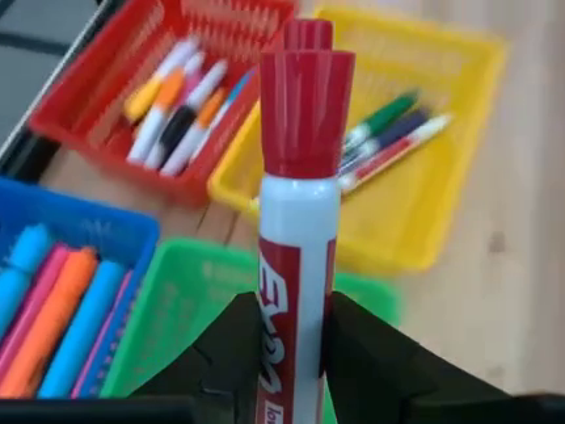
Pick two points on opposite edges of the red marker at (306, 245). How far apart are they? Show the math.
True size ≈ 1.5 cm
Opposite edges: (259, 245), (334, 246)
Apparent size = √((334 − 259)² + (246 − 245)²) = 75 px
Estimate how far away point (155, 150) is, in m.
0.277
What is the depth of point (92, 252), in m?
0.245
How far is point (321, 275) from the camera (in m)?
0.083
